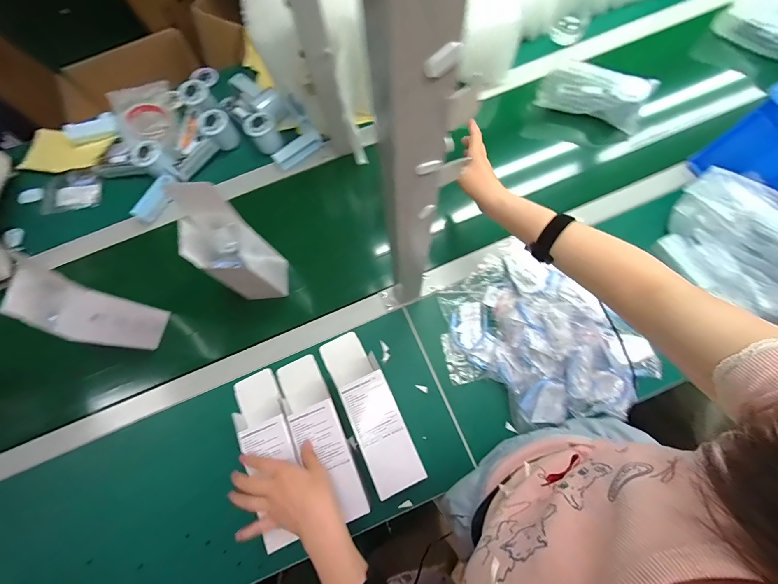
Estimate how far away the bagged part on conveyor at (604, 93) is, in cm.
65.0
